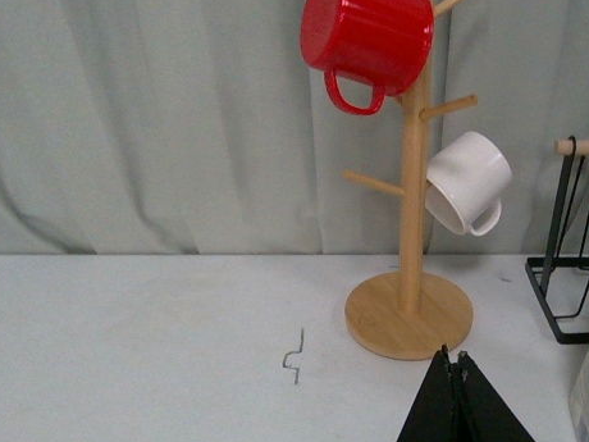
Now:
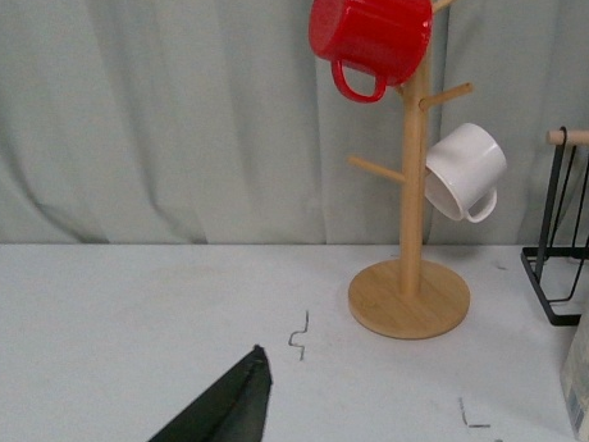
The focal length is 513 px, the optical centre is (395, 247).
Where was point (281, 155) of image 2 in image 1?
[273, 164]
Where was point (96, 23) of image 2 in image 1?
[74, 27]
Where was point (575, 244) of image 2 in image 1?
[583, 253]
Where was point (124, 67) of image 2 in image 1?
[106, 72]
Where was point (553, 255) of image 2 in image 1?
[560, 265]
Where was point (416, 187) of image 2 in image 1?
[417, 201]
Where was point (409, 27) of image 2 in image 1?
[408, 34]
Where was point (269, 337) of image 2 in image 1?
[262, 358]
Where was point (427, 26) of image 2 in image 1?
[428, 32]
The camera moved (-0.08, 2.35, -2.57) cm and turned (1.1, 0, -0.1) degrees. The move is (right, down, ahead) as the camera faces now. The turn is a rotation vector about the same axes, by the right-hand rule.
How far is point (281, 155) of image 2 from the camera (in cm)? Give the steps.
In image 1: (273, 164)
Lens distortion: small
With the camera's turn undone = (273, 164) rotated by (-1.1, 0, 0.1) degrees = (273, 174)
Shift in y = 174 - 155 = 19 px
Pixels from centre = 174 - 247 = -73 px
Depth = (focal length * move down - pixels from centre * move ahead) / shift = (513 * 2.35 - (-73) * (-2.57)) / 19 = (1205.55 - 187.61) / 19 = 1017.94 / 19 = 53.6 cm
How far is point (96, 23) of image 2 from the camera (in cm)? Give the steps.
In image 1: (74, 27)
Lens distortion: small
With the camera's turn undone = (74, 27) rotated by (-1.1, 0, 0.1) degrees = (77, 38)
Shift in x = 77 - 96 = -19 px
Pixels from centre = 77 - 395 = -318 px
Depth = (focal length * move right - pixels from centre * move ahead) / shift = (513 * (-0.08) - (-318) * (-2.57)) / (-19) = (-41.04 - 817.26) / (-19) = -858.3 / (-19) = 45.2 cm
